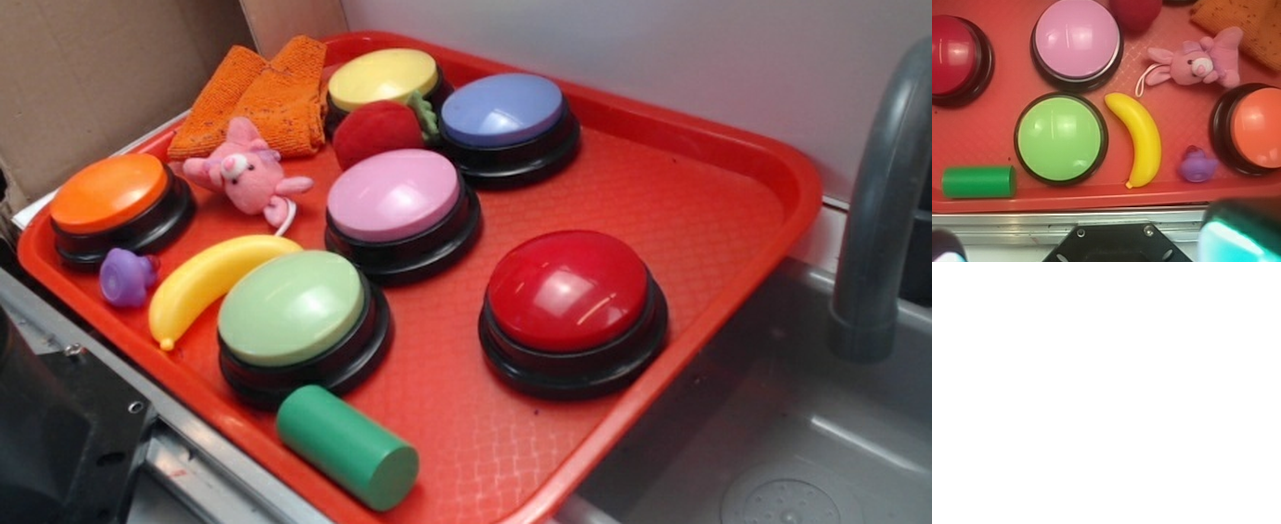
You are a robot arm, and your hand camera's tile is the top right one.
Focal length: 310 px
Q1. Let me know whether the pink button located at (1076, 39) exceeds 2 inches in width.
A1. Yes.

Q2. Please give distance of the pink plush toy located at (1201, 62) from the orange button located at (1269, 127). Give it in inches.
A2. 3.3 inches.

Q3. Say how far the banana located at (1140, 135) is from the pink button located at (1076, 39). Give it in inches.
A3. 4.0 inches.

